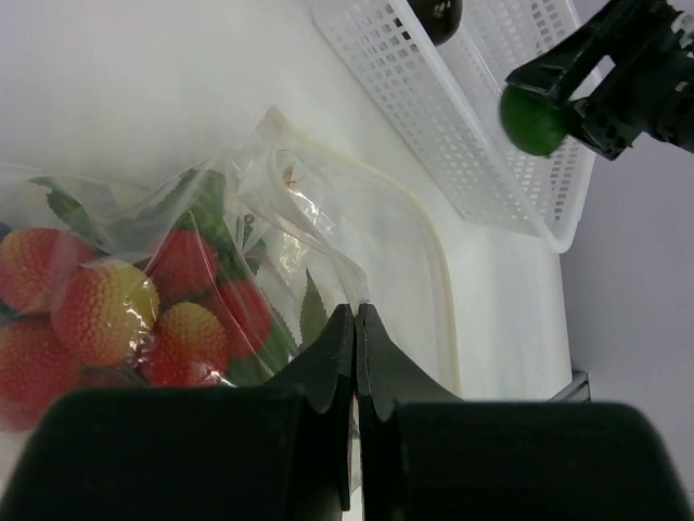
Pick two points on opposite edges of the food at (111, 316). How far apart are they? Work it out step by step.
Physical span ≈ 3.9 cm
Edge pixels: (72, 277), (138, 344)
Span in the image = √((138 - 72)² + (344 - 277)²) = 94 px
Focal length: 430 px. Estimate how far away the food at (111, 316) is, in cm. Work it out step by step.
Distance from the camera = focal length · physical span / span in the image = 430 · 3.9 / 94 = 17.8 cm
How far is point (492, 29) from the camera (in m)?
0.488
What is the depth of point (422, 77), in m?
0.316
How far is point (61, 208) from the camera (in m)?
0.222
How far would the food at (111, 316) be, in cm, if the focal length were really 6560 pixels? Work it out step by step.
Distance from the camera = focal length · physical span / span in the image = 6560 · 3.9 / 94 = 272.2 cm
